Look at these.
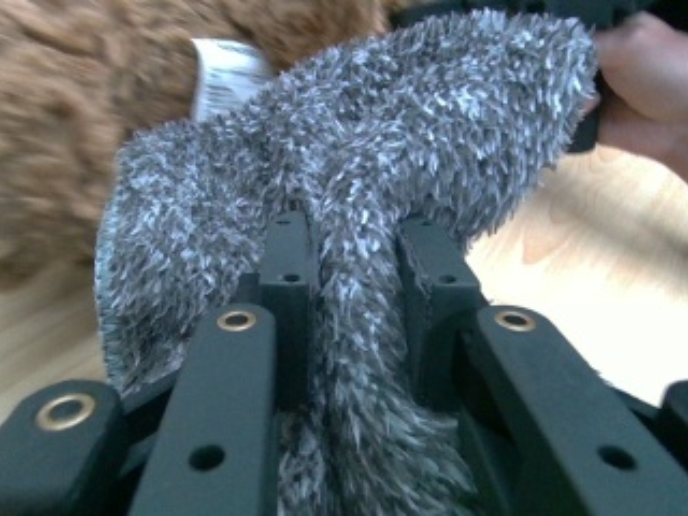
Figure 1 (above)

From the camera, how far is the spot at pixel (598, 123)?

0.287 metres

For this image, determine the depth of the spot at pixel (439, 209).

0.105 metres

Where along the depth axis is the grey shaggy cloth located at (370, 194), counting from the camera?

0.099 metres

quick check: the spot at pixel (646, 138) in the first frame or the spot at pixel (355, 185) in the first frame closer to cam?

the spot at pixel (355, 185) in the first frame

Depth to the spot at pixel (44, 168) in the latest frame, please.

0.141 metres

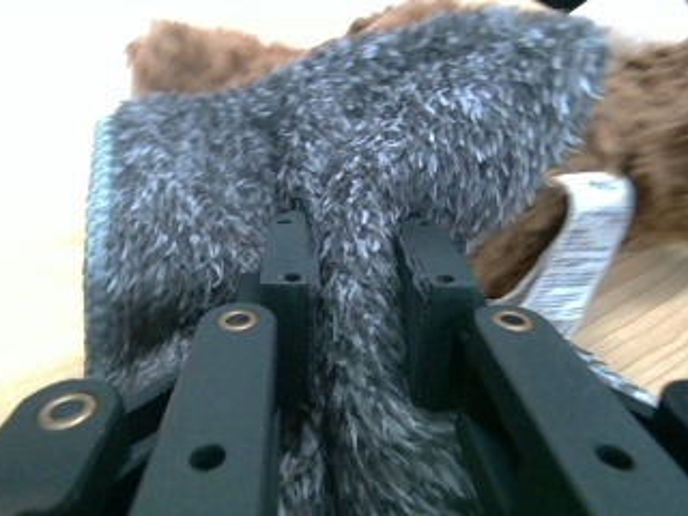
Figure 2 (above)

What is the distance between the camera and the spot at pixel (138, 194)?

0.102 metres

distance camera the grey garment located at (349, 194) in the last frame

0.102 metres

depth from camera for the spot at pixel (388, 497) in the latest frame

0.078 metres

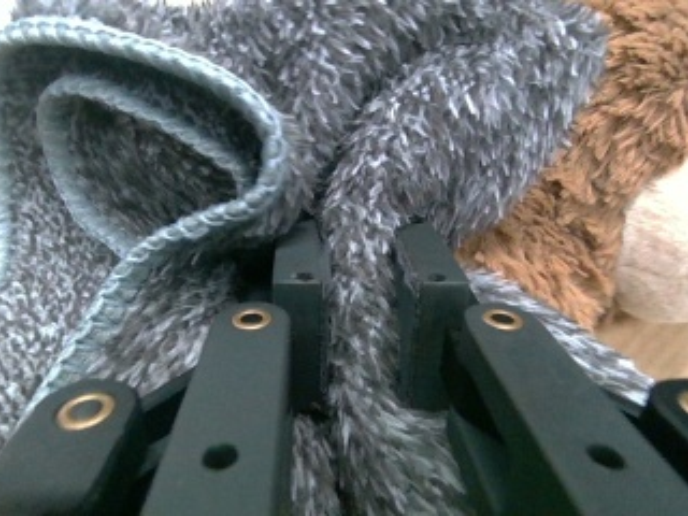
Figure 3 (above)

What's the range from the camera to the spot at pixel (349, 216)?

0.094 metres

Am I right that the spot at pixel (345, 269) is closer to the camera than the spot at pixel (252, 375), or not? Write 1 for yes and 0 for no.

0

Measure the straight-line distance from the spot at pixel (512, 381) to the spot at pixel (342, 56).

0.075 metres

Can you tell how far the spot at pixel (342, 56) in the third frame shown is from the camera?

0.101 metres

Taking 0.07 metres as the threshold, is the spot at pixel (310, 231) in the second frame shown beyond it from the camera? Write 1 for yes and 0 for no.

1

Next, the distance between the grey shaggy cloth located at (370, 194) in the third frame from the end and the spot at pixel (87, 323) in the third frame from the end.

0.141 metres

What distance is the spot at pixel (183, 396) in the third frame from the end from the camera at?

0.057 metres

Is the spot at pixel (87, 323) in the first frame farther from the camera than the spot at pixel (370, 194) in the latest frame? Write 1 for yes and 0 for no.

1

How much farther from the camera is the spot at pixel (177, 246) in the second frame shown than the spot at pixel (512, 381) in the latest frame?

0.038 metres

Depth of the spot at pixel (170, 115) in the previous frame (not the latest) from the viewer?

0.123 metres

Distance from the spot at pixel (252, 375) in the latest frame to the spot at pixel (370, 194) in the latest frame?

0.048 metres

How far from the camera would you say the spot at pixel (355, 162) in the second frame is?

0.105 metres

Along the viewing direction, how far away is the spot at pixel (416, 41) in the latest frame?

0.104 metres

